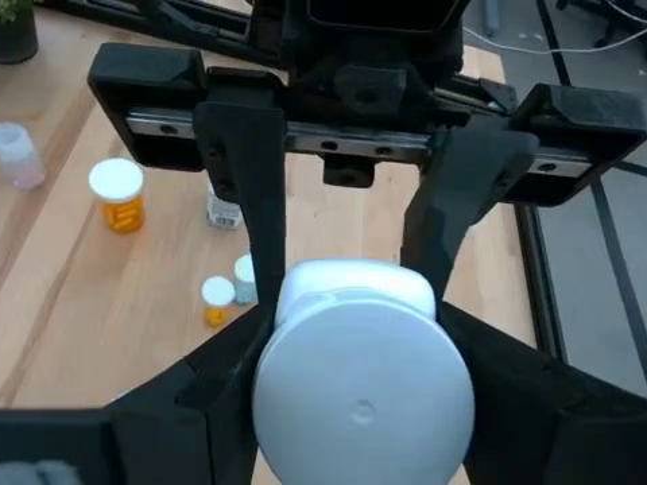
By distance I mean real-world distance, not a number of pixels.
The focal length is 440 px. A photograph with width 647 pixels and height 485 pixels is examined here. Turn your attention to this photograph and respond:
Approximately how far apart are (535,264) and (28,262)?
0.537m

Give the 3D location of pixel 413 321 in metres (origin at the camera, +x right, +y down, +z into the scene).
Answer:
(0.015, 0.013, 0.075)

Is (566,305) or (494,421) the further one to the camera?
(566,305)

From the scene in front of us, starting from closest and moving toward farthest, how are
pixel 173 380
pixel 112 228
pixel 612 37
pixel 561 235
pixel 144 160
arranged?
pixel 173 380
pixel 144 160
pixel 112 228
pixel 561 235
pixel 612 37

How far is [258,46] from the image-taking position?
1.871ft

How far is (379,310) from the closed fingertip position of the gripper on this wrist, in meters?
0.035

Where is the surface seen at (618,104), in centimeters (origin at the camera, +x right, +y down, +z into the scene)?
(9.7, -4.6, 14.7)

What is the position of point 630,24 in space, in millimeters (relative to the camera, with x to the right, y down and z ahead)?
(1832, -1304, 2680)

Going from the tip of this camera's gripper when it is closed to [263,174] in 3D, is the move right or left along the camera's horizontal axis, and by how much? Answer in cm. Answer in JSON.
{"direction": "left", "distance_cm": 2.5}

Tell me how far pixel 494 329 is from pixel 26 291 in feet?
1.345

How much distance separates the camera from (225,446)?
0.066 meters

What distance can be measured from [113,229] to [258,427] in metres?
0.394

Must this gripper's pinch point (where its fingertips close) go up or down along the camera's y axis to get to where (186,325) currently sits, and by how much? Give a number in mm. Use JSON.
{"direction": "down", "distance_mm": 57}

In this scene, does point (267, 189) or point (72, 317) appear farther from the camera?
point (72, 317)

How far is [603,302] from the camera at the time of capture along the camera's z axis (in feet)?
5.500

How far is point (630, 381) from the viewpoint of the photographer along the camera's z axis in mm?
1527

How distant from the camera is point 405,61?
0.145 metres

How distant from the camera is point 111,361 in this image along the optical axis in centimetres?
36.3

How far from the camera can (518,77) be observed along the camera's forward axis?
89.62 inches

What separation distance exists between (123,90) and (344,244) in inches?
14.14

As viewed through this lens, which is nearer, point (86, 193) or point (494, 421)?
point (494, 421)

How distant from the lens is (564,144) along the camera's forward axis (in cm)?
15.5

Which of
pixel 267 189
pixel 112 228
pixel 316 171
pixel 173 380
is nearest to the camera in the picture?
pixel 173 380

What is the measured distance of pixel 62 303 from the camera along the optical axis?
1.230ft

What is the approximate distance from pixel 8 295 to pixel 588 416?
43.7 cm

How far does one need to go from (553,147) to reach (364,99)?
0.070 meters

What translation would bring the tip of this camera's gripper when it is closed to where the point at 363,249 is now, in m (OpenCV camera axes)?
(0.038, -0.011, 0.379)
